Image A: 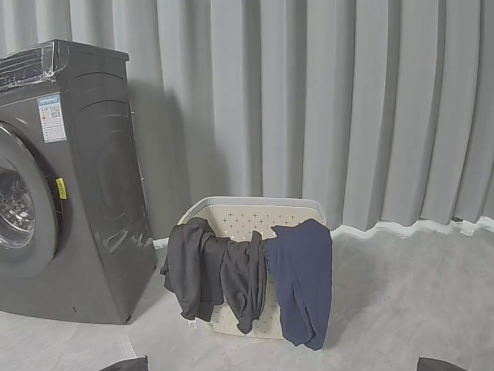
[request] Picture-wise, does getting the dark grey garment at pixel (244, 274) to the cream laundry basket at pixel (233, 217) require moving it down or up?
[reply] up
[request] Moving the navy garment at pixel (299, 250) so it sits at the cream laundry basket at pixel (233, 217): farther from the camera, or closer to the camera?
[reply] farther
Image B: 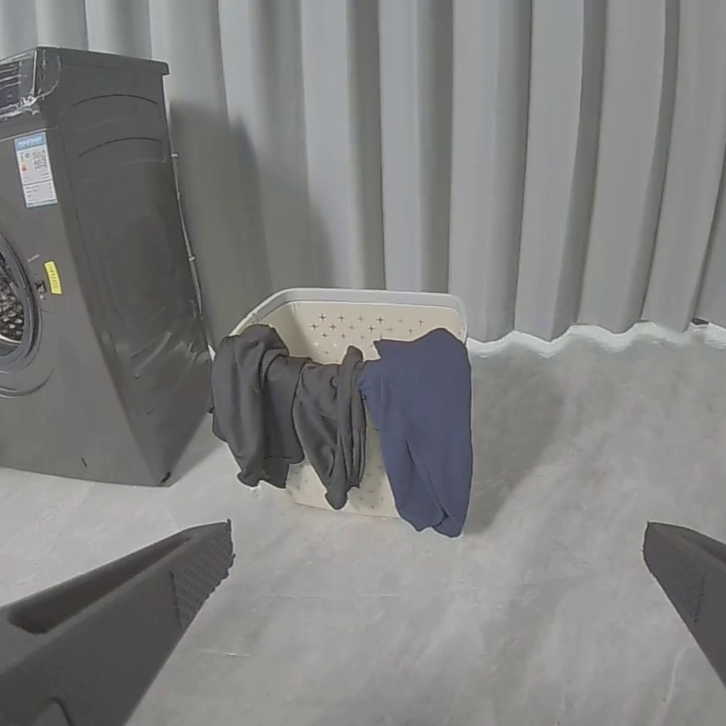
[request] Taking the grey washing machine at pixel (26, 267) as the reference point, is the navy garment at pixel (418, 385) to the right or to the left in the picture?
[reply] right
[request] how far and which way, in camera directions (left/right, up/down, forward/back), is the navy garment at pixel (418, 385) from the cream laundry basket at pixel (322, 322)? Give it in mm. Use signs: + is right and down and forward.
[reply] [201, 73, -299]
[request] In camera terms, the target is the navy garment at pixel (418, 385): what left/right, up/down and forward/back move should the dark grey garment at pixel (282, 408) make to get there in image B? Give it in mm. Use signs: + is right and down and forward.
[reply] [202, -46, -47]
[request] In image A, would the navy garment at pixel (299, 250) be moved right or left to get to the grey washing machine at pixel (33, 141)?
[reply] left
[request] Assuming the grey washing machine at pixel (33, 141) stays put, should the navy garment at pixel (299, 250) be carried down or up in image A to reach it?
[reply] up
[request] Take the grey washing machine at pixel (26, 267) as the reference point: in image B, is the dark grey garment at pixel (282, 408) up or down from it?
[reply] down
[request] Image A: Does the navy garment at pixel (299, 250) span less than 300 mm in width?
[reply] yep
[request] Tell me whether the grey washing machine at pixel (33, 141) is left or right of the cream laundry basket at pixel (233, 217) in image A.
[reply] left
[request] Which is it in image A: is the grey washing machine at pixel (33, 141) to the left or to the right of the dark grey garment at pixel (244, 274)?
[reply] left
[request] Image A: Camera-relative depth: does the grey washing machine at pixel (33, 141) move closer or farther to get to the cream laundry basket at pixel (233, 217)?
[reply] farther
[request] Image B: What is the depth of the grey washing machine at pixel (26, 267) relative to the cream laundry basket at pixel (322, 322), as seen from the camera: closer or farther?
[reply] closer
